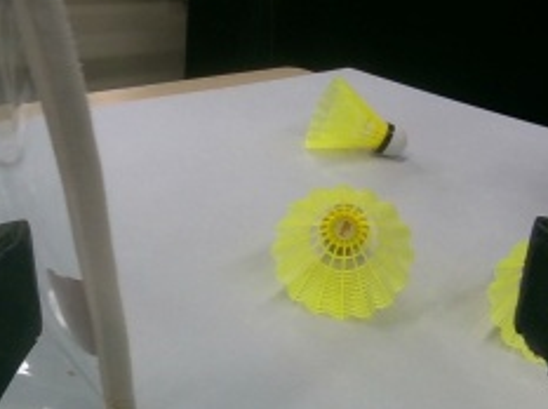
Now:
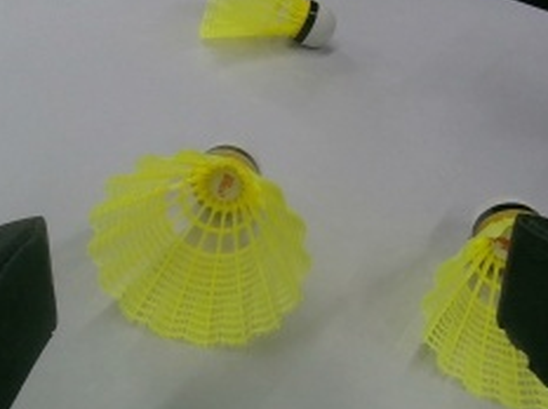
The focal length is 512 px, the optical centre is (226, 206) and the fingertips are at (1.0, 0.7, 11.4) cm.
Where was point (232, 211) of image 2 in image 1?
[350, 246]
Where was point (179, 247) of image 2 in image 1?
[318, 264]
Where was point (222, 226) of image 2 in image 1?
[344, 255]
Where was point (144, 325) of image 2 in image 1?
[302, 304]
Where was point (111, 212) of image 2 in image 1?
[286, 229]
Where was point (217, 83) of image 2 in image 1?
[322, 177]
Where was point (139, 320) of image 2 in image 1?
[298, 301]
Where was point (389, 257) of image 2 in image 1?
[462, 282]
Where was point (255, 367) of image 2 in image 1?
[375, 334]
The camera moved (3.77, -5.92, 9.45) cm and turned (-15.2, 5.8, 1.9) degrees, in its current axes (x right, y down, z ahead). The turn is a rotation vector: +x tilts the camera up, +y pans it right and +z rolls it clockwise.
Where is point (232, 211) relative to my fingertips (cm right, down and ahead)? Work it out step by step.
Same point in image 1: (350, 246)
Lens distortion: small
With the camera's turn undone = (350, 246) rotated by (15.2, -5.8, -1.9) degrees = (296, 106)
Disparity in y = 106 − 211 = -105 px
Pixels from centre = 106 − 206 = -100 px
Depth = (focal length × move down − pixels from centre × move ahead) / disparity = (512 × (-5.92) − (-100) × 9.45) / (-105) = (-3031.04 − (-945)) / (-105) = -2086.04 / (-105) = 19.9 cm
Right of the camera = (x − centre x) × depth / focal length = (232 − 226) × 19.9 / 512 = 0.2 cm
Down from the camera = (y − centre y) × depth / focal length = (211 − 206) × 19.9 / 512 = 0.2 cm
From the fingertips = (right, down, depth) − fingertips = (0.2, 0.2, 19.9) − (1.0, 0.7, 11.4) = (-0.8, -0.5, 8.5) cm
If I closed now, would that point be between the fingertips? no
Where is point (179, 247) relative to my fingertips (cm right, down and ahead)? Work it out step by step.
Same point in image 1: (318, 264)
Lens distortion: small
With the camera's turn undone = (318, 264) rotated by (15.2, -5.8, -1.9) degrees = (265, 125)
Disparity in y = 125 − 247 = -122 px
Pixels from centre = 125 − 206 = -81 px
Depth = (focal length × move down − pixels from centre × move ahead) / disparity = (512 × (-5.92) − (-81) × 9.45) / (-122) = (-3031.04 − (-765.45)) / (-122) = -2265.59 / (-122) = 18.6 cm
Right of the camera = (x − centre x) × depth / focal length = (179 − 226) × 18.6 / 512 = -1.7 cm
Down from the camera = (y − centre y) × depth / focal length = (247 − 206) × 18.6 / 512 = 1.5 cm
From the fingertips = (right, down, depth) − fingertips = (-1.7, 1.5, 18.6) − (1.0, 0.7, 11.4) = (-2.7, 0.8, 7.2) cm
If I closed now, would that point be between the fingertips? no
